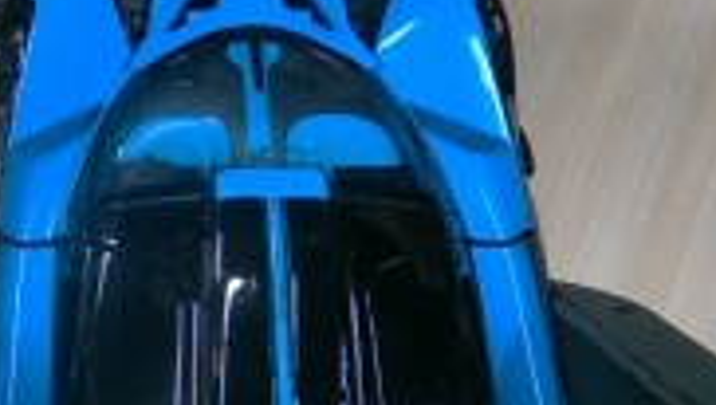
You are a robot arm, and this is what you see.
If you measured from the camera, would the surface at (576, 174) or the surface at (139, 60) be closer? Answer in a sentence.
Checking the surface at (576, 174) against the surface at (139, 60), the one with less depth is the surface at (139, 60).
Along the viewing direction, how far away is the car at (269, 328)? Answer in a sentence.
In this image, the depth of the car at (269, 328) is roughly 0.077 m.
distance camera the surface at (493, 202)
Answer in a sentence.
The surface at (493, 202) lies at roughly 0.095 m from the camera.
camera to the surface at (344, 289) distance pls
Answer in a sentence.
Seen from the camera, the surface at (344, 289) lies at a depth of 0.082 m.
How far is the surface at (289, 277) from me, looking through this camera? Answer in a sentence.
Looking through the camera, the surface at (289, 277) is about 0.080 m away.
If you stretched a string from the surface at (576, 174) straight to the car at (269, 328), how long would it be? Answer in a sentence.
Going straight from the surface at (576, 174) to the car at (269, 328) covers 0.149 m.
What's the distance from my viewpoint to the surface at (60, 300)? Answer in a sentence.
Along the camera's viewing axis, the surface at (60, 300) is 0.081 m out.
